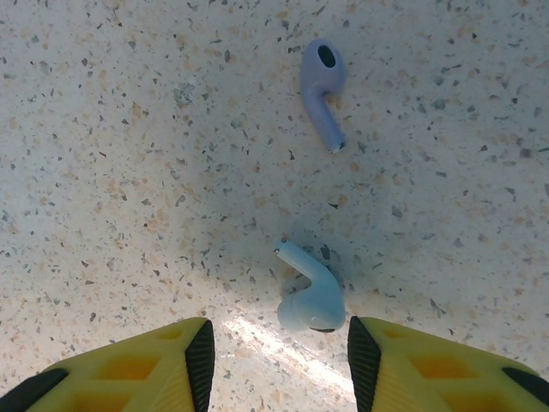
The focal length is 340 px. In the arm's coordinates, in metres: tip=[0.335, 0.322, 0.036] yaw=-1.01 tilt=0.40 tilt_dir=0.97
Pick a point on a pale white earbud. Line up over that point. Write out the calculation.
Pale white earbud: at (310, 295)
Where the gripper would land: (289, 309)
Error right in the image: about 0.007 m
Error up in the image: about 0.006 m
Image right, in the arm's axes = (cos(yaw), sin(yaw)) = (cos(-1.01), sin(-1.01)) = (0.532, -0.847)
Image up, in the arm's axes = (-sin(yaw), cos(yaw)) = (0.847, 0.532)
Move = error right * image right + error up * image up = 0.007 * (0.532, -0.847) + 0.006 * (0.847, 0.532) = (0.009, -0.003) m
Goal = tip + move = (0.335, 0.322) + (0.009, -0.003) = (0.344, 0.319) m
Distance to move = sqrt(0.009^2 + (-0.003)^2) = 0.009 m
Lined up before the move (within 0.02 m)? 0.009 < 0.02, so yes
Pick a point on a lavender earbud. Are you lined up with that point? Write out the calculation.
Lavender earbud: at (322, 90)
Where the gripper would land: (289, 309)
Error right in the image: about 0.010 m
Error up in the image: about 0.069 m
Image right, in the arm's axes = (cos(yaw), sin(yaw)) = (cos(-1.01), sin(-1.01)) = (0.532, -0.847)
Image up, in the arm's axes = (-sin(yaw), cos(yaw)) = (0.847, 0.532)
Move = error right * image right + error up * image up = 0.010 * (0.532, -0.847) + 0.069 * (0.847, 0.532) = (0.064, 0.028) m
Goal = tip + move = (0.335, 0.322) + (0.064, 0.028) = (0.399, 0.350) m
Distance to move = sqrt(0.064^2 + 0.028^2) = 0.070 m
Lined up (within 0.02 m)? 0.070 >= 0.02, so no
